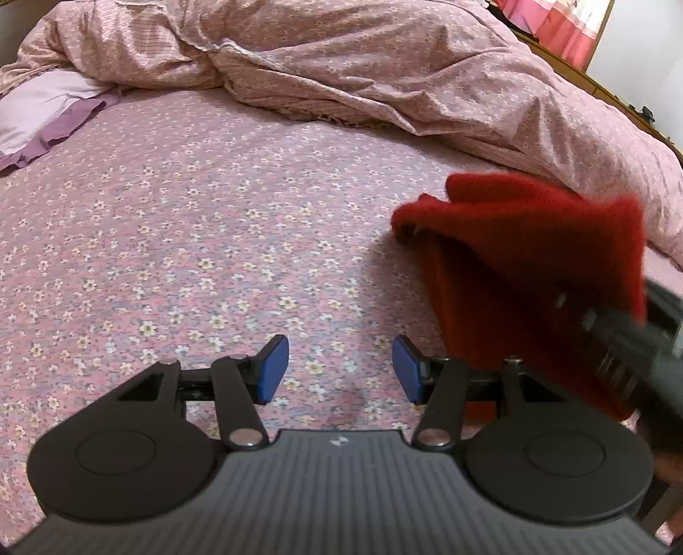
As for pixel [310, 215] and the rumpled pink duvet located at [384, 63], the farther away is the rumpled pink duvet located at [384, 63].
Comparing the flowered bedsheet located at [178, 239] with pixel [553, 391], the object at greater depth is the flowered bedsheet located at [178, 239].
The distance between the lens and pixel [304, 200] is 31 centimetres.
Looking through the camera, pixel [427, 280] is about 26 centimetres away.
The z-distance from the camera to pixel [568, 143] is 39 centimetres.
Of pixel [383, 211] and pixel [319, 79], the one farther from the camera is pixel [319, 79].
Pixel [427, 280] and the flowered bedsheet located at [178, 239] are 21 centimetres apart.
